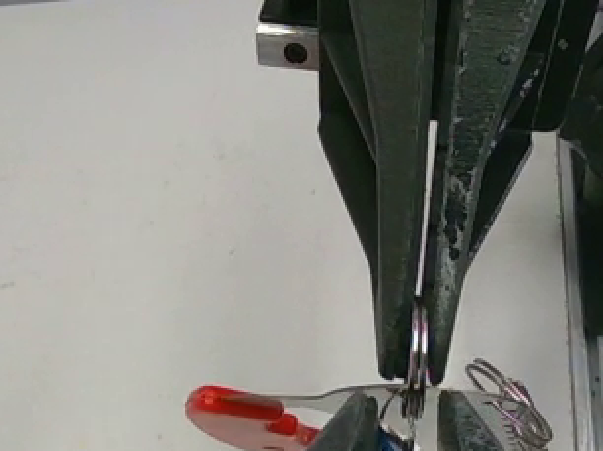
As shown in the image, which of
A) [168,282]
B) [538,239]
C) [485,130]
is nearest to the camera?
[485,130]

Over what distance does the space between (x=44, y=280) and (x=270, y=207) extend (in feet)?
0.587

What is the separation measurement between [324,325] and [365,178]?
37.1cm

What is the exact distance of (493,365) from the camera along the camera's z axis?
490 millimetres

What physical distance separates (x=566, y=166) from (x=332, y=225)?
0.177m

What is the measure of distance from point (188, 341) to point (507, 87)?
448mm

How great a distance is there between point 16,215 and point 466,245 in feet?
1.868

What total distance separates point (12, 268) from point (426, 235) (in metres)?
0.539

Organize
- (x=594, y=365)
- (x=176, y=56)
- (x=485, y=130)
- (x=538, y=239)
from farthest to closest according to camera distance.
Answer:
(x=176, y=56), (x=538, y=239), (x=594, y=365), (x=485, y=130)

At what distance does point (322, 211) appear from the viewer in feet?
1.914

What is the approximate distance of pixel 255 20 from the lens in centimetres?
70.0

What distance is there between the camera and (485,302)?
0.514 meters

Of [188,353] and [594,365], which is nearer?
[594,365]

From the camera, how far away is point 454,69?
0.133 m

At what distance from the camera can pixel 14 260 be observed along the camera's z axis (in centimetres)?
62.5

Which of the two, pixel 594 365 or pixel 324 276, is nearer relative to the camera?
pixel 594 365

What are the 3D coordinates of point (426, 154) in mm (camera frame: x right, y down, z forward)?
(22, -12, 137)

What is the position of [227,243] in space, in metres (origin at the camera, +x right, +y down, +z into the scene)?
(-0.053, 0.014, 0.588)

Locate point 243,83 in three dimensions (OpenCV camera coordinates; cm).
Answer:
(-4.5, -11.5, 66.6)

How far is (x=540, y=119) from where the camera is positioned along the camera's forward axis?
185 mm

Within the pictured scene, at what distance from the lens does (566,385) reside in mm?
471

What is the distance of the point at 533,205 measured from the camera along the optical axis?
54.3cm

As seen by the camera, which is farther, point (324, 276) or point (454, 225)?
point (324, 276)
